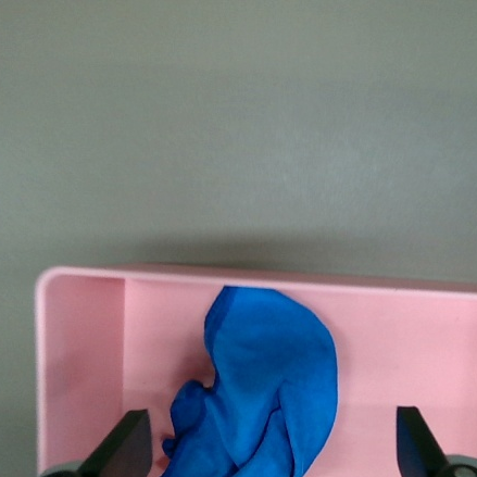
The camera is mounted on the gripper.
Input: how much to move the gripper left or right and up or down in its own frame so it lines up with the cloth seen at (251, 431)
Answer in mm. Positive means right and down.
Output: -23, 76
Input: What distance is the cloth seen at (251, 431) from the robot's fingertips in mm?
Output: 150
